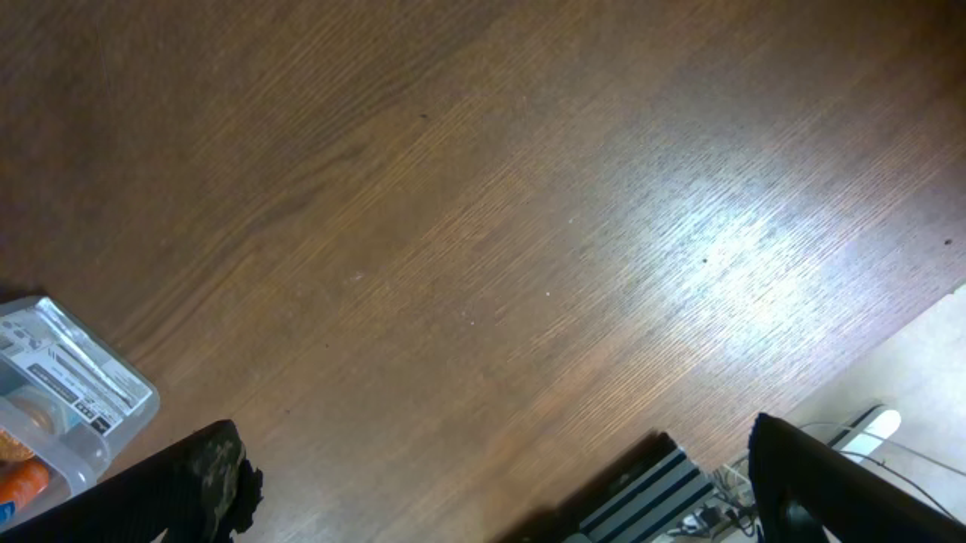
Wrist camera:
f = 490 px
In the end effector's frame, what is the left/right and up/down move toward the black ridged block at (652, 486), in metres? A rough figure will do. Shift 0.14 metres right and 0.25 metres down.
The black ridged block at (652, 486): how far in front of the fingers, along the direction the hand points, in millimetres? 214 millimetres or so.
